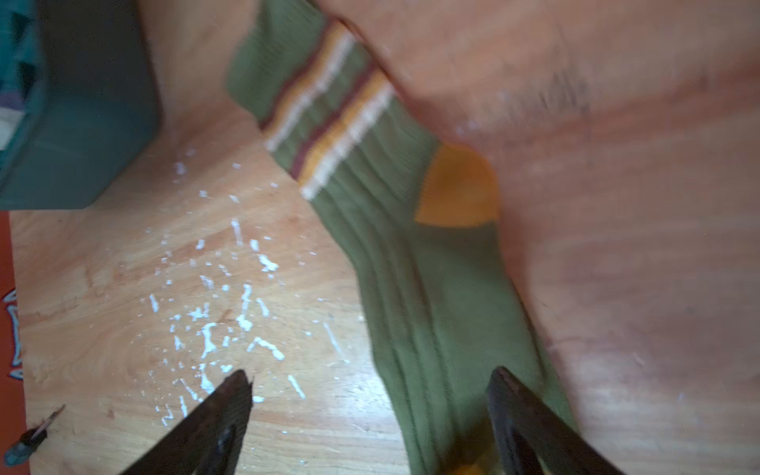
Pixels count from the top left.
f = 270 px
Input: How much more must the gripper move forward for its fingers to be level with the sock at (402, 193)?
Output: Counting only the direction the gripper points, the sock is ahead of the jaw tips by 0.076 m.
Input: how far is the sock off the gripper centerline, left or right?
Output: The left/right displacement of the sock relative to the tool tip is 0.019 m to the right.
Input: In the end effector frame, what up/down move lines me up with the sock?
Output: In the tool frame, the up-or-down offset from the tool line to the sock is 0.038 m up.
